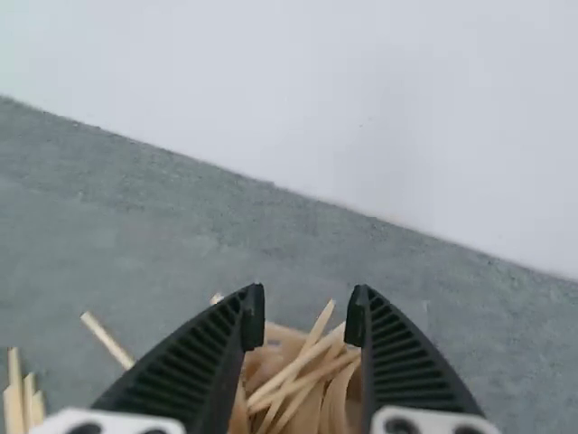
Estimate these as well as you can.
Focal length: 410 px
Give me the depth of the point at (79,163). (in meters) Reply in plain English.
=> Along the camera's viewing axis, the point at (79,163) is 0.462 metres out.
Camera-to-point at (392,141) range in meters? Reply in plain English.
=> The distance from the camera to the point at (392,141) is 0.447 metres.
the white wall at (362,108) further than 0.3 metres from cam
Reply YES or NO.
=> YES
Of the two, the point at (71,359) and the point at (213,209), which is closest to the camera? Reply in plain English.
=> Looking at the point at (71,359) and the point at (213,209), the camera sits closer to the point at (71,359).
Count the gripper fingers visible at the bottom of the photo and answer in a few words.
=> two fingers
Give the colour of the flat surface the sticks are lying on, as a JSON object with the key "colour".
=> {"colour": "grey"}
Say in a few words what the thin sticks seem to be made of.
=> wood
